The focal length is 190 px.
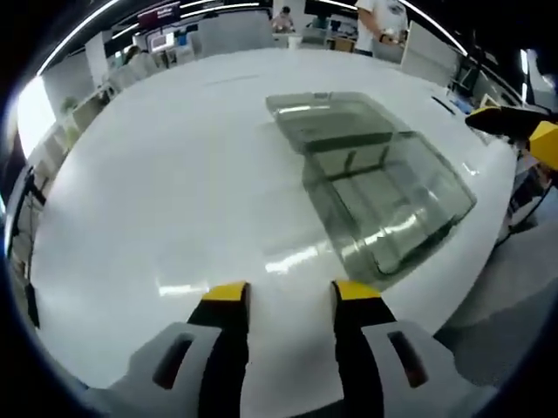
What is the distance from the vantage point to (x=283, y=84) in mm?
350

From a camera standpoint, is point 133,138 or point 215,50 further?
point 215,50

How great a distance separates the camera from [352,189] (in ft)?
0.589

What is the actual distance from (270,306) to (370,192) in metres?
0.142

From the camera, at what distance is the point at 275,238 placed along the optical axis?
0.149 meters

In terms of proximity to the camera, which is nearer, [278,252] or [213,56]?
[278,252]

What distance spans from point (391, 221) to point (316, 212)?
3.02 inches

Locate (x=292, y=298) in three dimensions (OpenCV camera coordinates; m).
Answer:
(0.004, 0.069, 0.122)

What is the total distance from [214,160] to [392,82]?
0.675 meters

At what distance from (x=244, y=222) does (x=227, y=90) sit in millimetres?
326

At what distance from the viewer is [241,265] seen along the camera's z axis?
0.134 m

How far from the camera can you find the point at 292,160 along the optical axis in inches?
7.94

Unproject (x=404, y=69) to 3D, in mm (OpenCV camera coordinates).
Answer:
(678, -772, 695)

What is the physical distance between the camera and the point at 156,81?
498 mm

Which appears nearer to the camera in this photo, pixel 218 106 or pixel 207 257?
pixel 207 257

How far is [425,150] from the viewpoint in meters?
0.173

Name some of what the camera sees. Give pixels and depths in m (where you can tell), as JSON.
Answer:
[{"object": "white table", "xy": [157, 174], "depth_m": 0.187}, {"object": "clear plastic hinged box", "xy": [384, 196]}]

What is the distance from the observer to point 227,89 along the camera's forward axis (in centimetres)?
33.6
